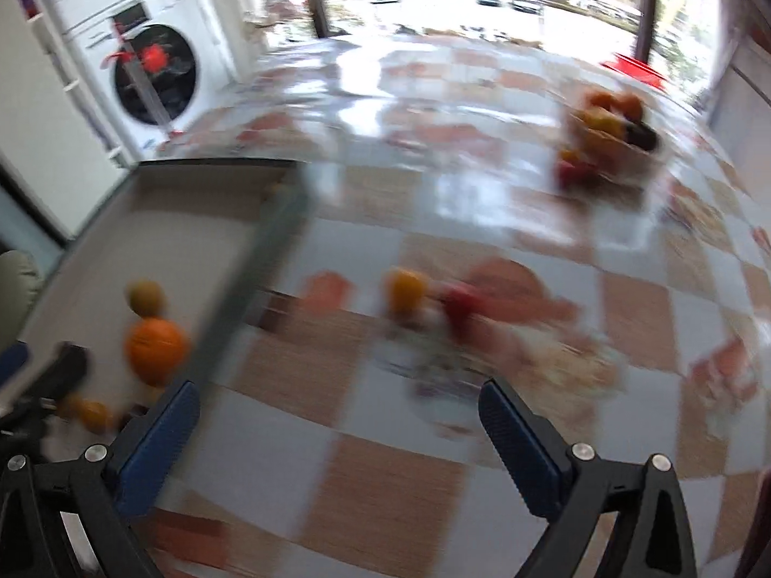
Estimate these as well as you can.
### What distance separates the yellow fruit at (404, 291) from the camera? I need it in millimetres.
167 millimetres.

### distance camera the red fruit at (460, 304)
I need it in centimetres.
15.5 centimetres.

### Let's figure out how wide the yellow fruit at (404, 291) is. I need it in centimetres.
1.9 centimetres.

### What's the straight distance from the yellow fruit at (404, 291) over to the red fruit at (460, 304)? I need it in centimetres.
2.9 centimetres.

